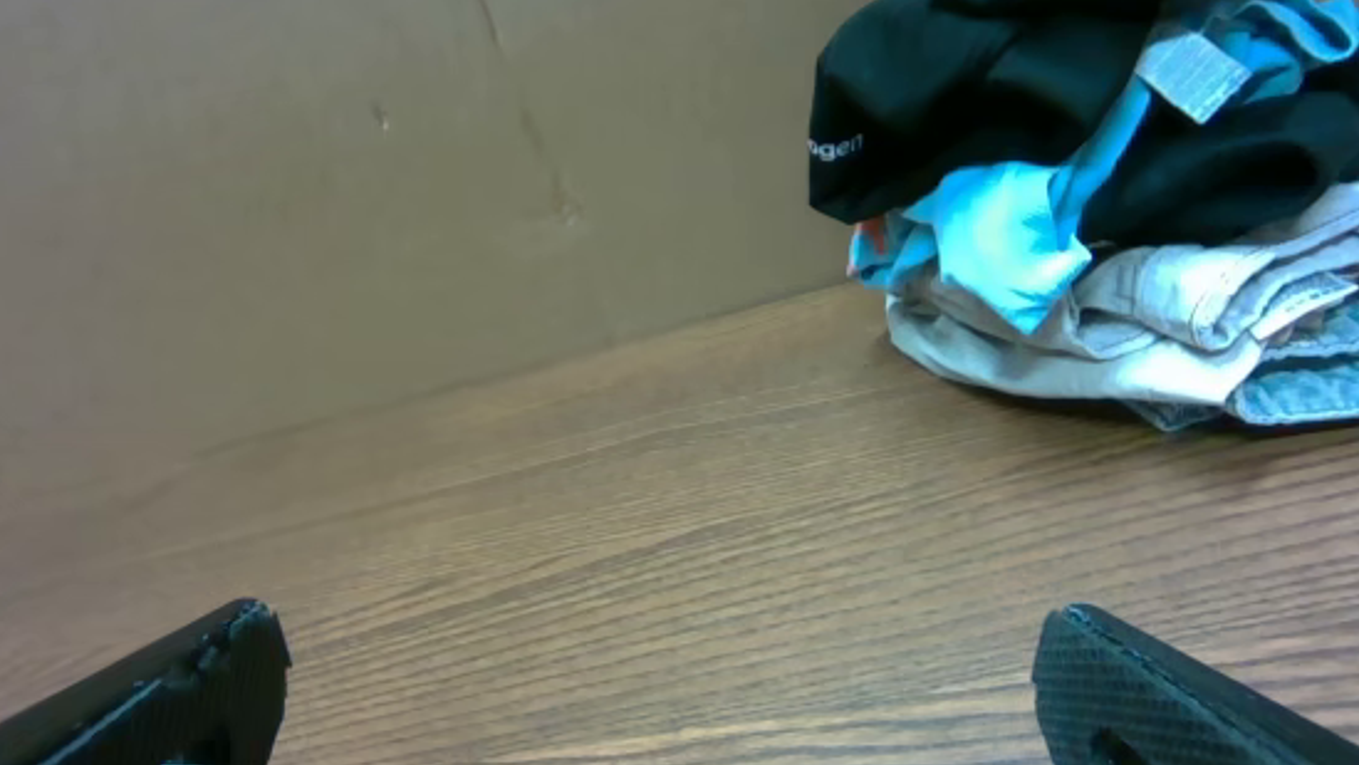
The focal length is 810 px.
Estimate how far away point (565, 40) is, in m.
0.537
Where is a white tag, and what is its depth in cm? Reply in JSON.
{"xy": [1196, 77], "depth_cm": 34.8}
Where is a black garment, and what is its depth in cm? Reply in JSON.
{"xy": [971, 73], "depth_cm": 35.5}
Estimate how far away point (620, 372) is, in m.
0.606
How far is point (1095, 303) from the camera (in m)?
0.361
